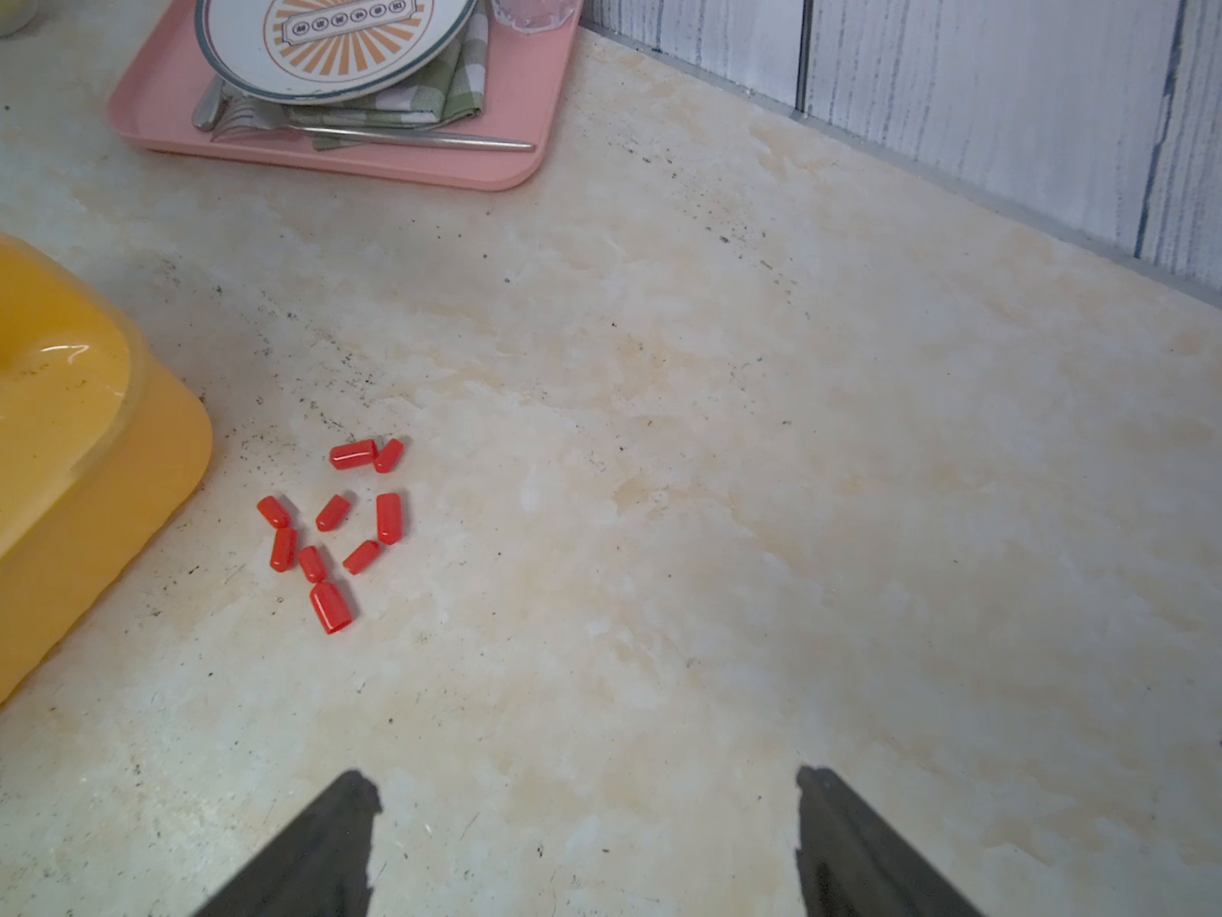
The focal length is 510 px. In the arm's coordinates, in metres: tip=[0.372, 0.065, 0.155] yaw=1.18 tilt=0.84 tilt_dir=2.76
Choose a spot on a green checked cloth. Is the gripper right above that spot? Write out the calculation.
Green checked cloth: pixel (443, 97)
Spot straight below the gripper: (596, 731)
Gap right in the picture ≈ -0.103 m
Gap up in the picture ≈ 0.358 m
Picture right, in the arm's axes = (cos(yaw), sin(yaw)) = (cos(1.18), sin(1.18)) = (0.381, 0.925)
Picture up, in the arm's axes = (-sin(yaw), cos(yaw)) = (-0.925, 0.381)
Move = gap right × picture right + gap up × picture up = -0.103 × (0.381, 0.925) + 0.358 × (-0.925, 0.381) = (-0.370, 0.041) m
New position = tip + move = (0.372, 0.065) + (-0.370, 0.041) = (0.002, 0.106) m
Distance to move = √((-0.370)² + 0.041²) = 0.372 m
Lined up (within 0.02 m)? 0.372 ≥ 0.02, so no
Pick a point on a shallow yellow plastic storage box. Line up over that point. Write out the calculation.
Shallow yellow plastic storage box: pixel (36, 437)
Spot straight below the gripper: (596, 731)
Gap right in the picture ≈ -0.306 m
Gap up in the picture ≈ 0.134 m
Picture right, in the arm's axes = (cos(yaw), sin(yaw)) = (cos(1.18), sin(1.18)) = (0.381, 0.925)
Picture up, in the arm's axes = (-sin(yaw), cos(yaw)) = (-0.925, 0.381)
Move = gap right × picture right + gap up × picture up = -0.306 × (0.381, 0.925) + 0.134 × (-0.925, 0.381) = (-0.241, -0.232) m
New position = tip + move = (0.372, 0.065) + (-0.241, -0.232) = (0.131, -0.167) m
Distance to move = √((-0.241)² + (-0.232)²) = 0.335 m
Lined up before the move (within 0.02 m)? 0.335 ≥ 0.02, so no
